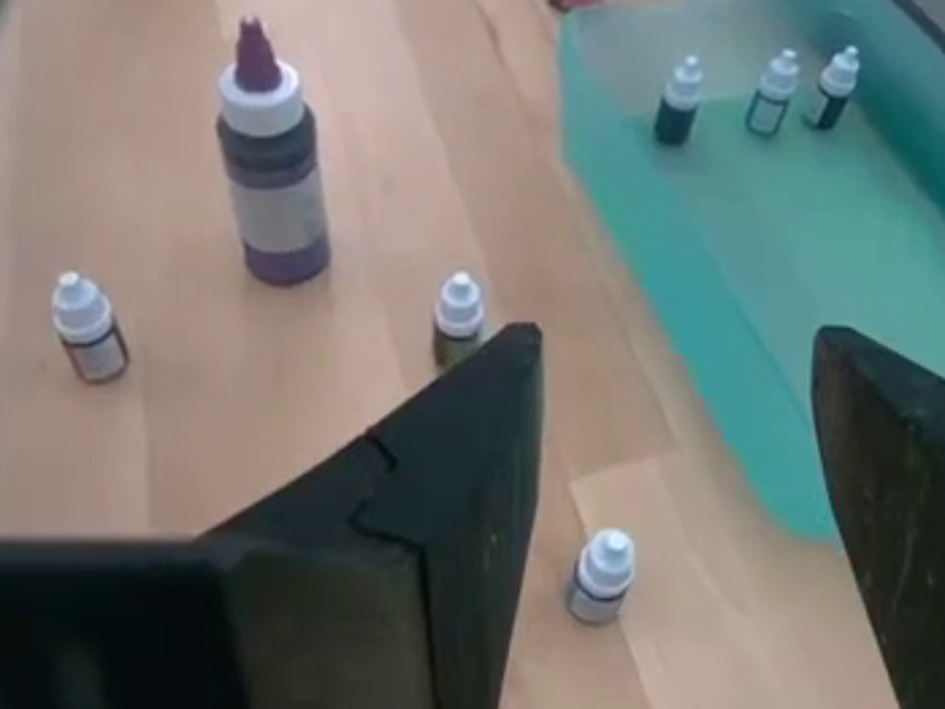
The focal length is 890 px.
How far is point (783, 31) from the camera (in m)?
0.475
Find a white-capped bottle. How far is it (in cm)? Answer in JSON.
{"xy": [88, 328], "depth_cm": 30.6}
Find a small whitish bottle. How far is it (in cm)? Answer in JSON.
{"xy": [605, 569], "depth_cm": 27.5}
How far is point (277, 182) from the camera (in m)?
0.325
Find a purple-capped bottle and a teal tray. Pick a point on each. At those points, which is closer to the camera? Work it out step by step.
Purple-capped bottle: pixel (266, 136), depth ≈ 31.1 cm
Teal tray: pixel (905, 225), depth ≈ 44.7 cm
Compare the depths: 31.1 < 44.7
Closer: purple-capped bottle
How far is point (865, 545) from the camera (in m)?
0.090
